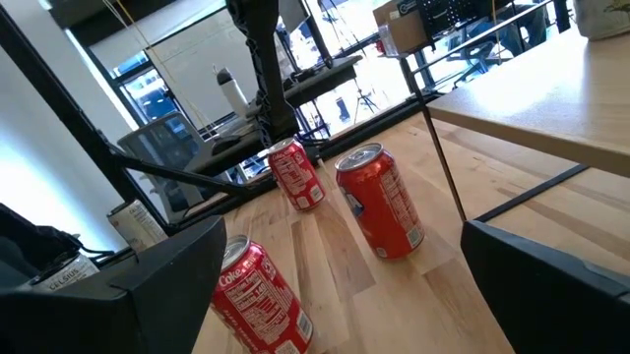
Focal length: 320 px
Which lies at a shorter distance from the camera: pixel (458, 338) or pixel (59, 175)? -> pixel (458, 338)
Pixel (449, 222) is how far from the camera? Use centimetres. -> approx. 37.5 cm
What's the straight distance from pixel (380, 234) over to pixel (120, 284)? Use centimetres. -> approx. 30.9 cm
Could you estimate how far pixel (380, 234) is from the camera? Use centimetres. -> approx. 35.0 cm
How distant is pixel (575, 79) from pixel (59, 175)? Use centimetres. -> approx. 357.3 cm
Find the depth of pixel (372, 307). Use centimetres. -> approx. 31.8 cm
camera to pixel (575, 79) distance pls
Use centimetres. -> approx. 20.7 cm
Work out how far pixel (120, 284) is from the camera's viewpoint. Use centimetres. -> approx. 6.0 cm
